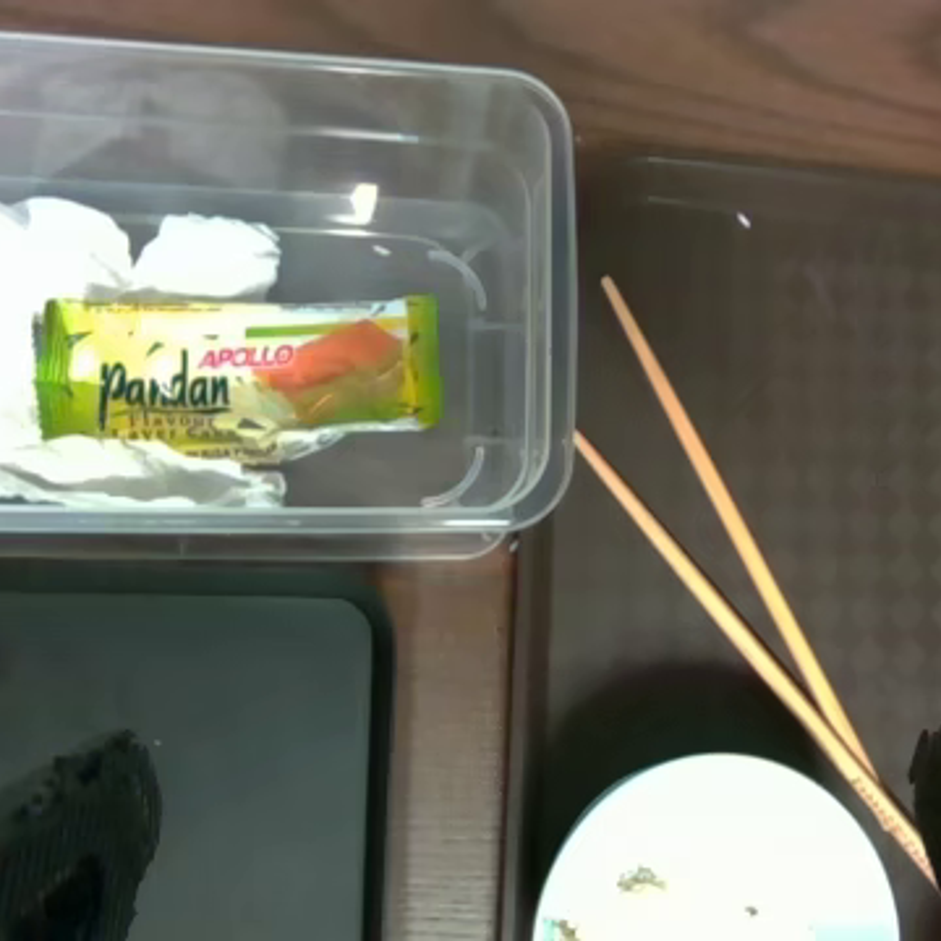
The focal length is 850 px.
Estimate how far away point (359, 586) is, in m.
0.315
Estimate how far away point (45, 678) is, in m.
0.297
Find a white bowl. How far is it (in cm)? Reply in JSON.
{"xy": [717, 850], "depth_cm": 30.3}
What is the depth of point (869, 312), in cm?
35.7
